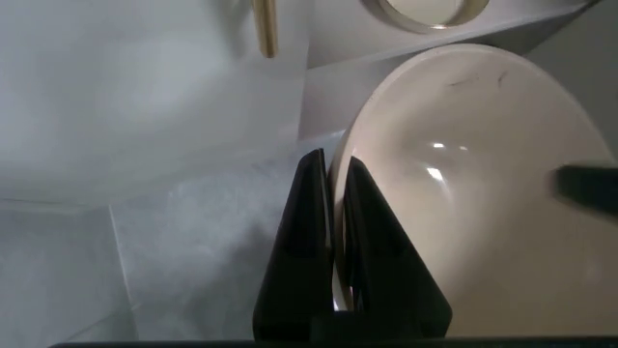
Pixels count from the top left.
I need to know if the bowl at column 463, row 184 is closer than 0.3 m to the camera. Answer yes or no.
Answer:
Yes
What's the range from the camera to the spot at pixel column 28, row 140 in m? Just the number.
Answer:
0.307
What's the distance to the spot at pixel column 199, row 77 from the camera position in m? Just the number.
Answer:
0.291
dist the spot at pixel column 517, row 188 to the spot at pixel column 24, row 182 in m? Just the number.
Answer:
0.533
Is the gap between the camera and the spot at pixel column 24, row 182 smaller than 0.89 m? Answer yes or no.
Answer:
Yes
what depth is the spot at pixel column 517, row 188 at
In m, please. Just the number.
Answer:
0.161
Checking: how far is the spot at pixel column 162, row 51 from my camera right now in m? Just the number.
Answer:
0.239
